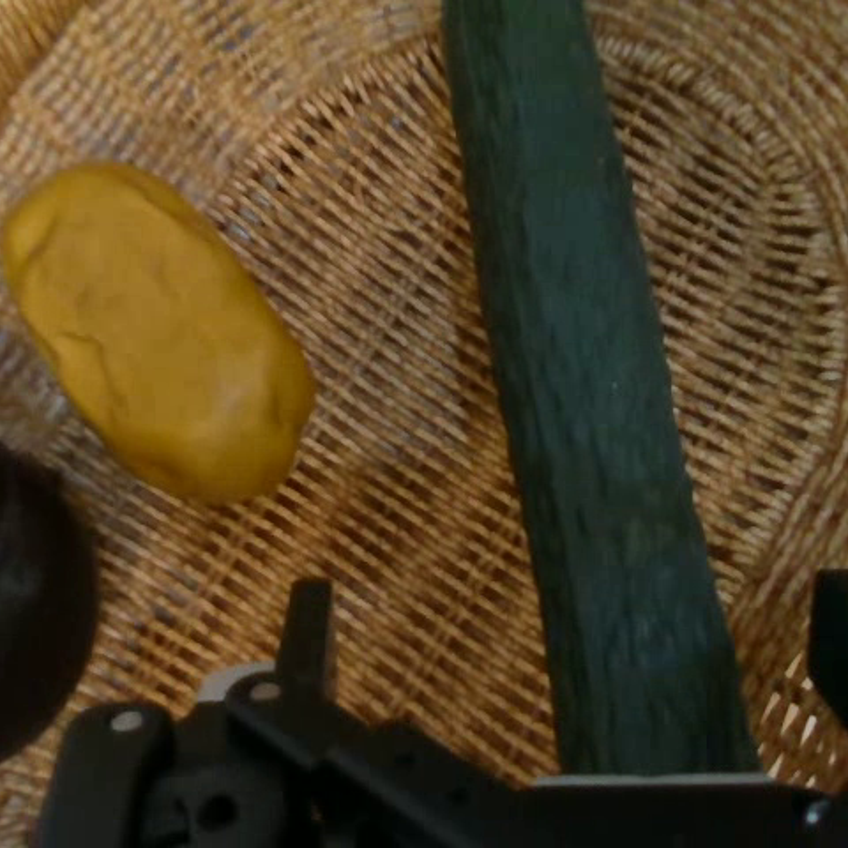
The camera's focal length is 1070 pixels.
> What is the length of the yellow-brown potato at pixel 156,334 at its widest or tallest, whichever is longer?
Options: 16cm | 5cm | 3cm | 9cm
9cm
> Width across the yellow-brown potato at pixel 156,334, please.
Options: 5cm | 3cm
5cm
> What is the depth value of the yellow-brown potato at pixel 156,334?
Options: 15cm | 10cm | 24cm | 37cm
24cm
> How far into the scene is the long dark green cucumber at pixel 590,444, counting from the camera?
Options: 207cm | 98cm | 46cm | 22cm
22cm
